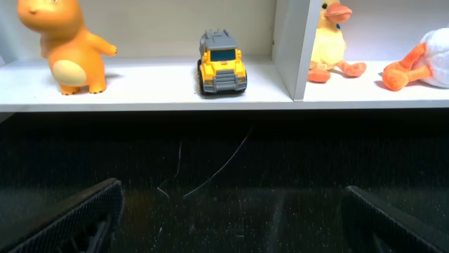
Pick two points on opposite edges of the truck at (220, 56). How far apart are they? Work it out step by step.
Physical size ≈ 8.5 cm
Endpoints: (219, 29), (223, 91)
Apparent size = √((223 − 219)² + (91 − 29)²) = 62 px
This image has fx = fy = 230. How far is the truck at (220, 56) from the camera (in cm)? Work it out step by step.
Depth = focal length × physical size / apparent size = 230 × 8.5 / 62 = 31.5 cm
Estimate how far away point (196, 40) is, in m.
0.44
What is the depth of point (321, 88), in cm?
31.3
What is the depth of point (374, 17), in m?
0.39
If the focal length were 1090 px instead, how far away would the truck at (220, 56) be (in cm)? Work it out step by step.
Depth = focal length × physical size / apparent size = 1090 × 8.5 / 62 = 149.4 cm
